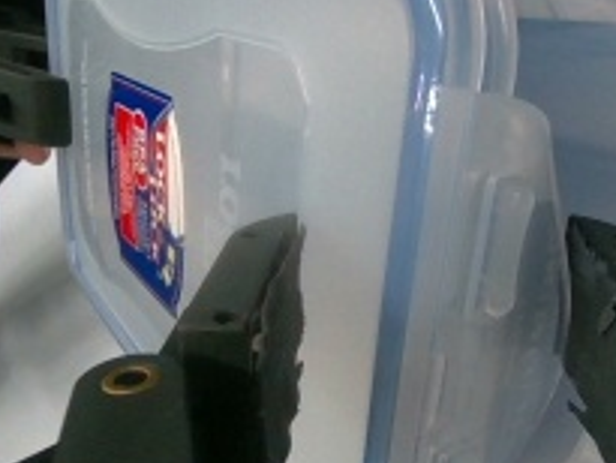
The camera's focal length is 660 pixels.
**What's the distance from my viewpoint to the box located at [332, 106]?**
about 9.4cm

